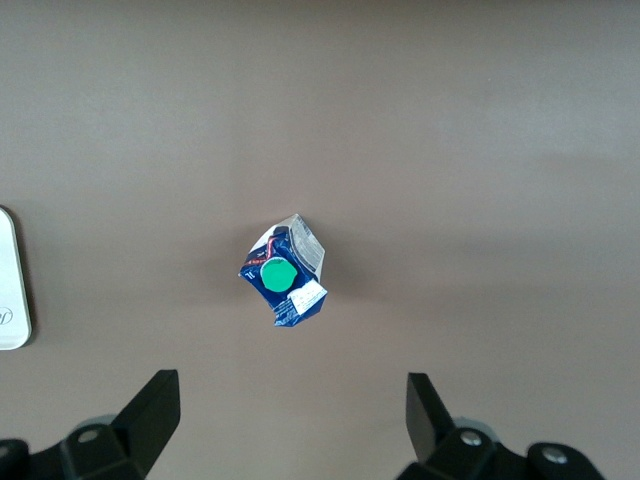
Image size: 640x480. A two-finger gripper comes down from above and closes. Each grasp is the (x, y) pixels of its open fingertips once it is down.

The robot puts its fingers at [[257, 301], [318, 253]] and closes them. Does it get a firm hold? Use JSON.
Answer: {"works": true}

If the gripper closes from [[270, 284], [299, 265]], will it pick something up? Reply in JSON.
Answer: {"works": false, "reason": "too_narrow"}

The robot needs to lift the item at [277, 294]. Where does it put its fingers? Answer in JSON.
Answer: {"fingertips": [[260, 299], [315, 256]]}

